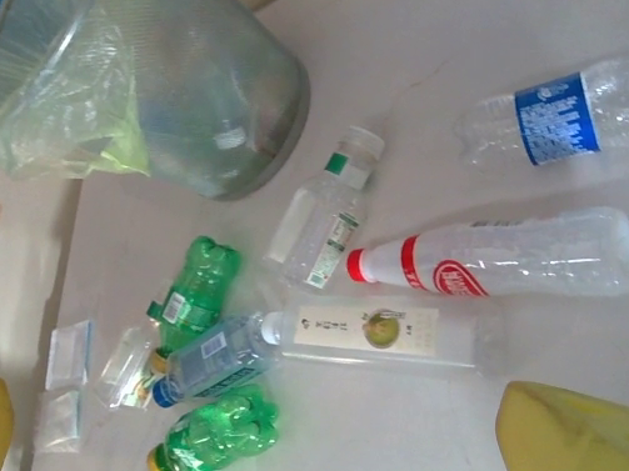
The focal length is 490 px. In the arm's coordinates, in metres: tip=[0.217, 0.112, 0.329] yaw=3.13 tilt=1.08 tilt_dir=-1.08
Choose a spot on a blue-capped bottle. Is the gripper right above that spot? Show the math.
Blue-capped bottle: pixel (590, 110)
Where the gripper would land: (585, 435)
Gap right in the image ≈ 0.057 m
Gap up in the image ≈ 0.193 m
Image right, in the arm's axes = (cos(yaw), sin(yaw)) = (cos(3.13), sin(3.13)) = (-1.000, 0.012)
Image up, in the arm's axes = (-sin(yaw), cos(yaw)) = (-0.012, -1.000)
Move = gap right · image right + gap up · image up = 0.057 · (-1.000, 0.012) + 0.193 · (-0.012, -1.000) = (-0.059, -0.192) m
Target = tip + move = (0.217, 0.112) + (-0.059, -0.192) = (0.158, -0.080) m
Length of the move = √((-0.059)² + (-0.192)²) = 0.201 m
Lined up (within 0.02 m)? 0.201 ≥ 0.02, so no
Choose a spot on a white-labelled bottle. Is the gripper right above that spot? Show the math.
White-labelled bottle: pixel (579, 252)
Where the gripper would land: (585, 435)
Gap right in the image ≈ 0.029 m
Gap up in the image ≈ 0.099 m
Image right, in the arm's axes = (cos(yaw), sin(yaw)) = (cos(3.13), sin(3.13)) = (-1.000, 0.012)
Image up, in the arm's axes = (-sin(yaw), cos(yaw)) = (-0.012, -1.000)
Move = gap right · image right + gap up · image up = 0.029 · (-1.000, 0.012) + 0.099 · (-0.012, -1.000) = (-0.030, -0.099) m
Target = tip + move = (0.217, 0.112) + (-0.030, -0.099) = (0.187, 0.013) m
Length of the move = √((-0.030)² + (-0.099)²) = 0.103 m
Lined up (within 0.02 m)? 0.103 ≥ 0.02, so no
